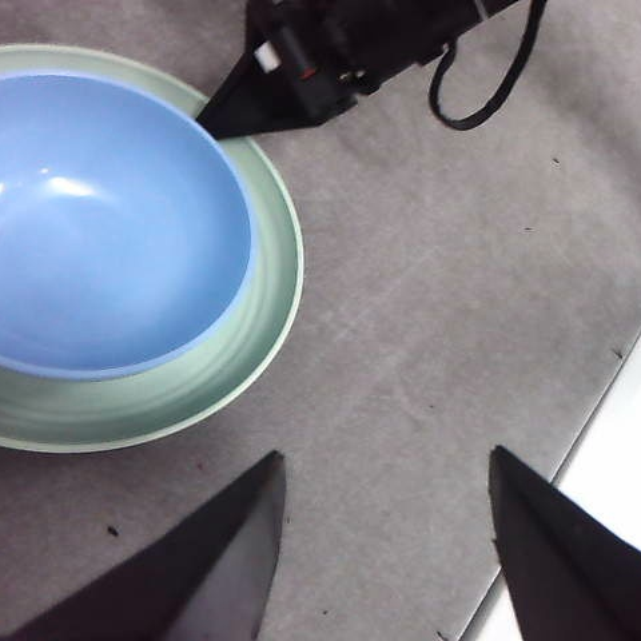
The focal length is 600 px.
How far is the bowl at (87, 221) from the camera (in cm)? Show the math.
Actual size ≈ 13.0 cm
Opposite edges: (103, 78), (103, 378)
Size in pixels = 378 − 78 = 300 px
Depth = focal length × actual size ÷ size in pixels = 600 × 13.0 ÷ 300 = 26.0 cm
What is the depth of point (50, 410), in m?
0.242
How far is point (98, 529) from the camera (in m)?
0.255
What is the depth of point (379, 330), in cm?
34.9
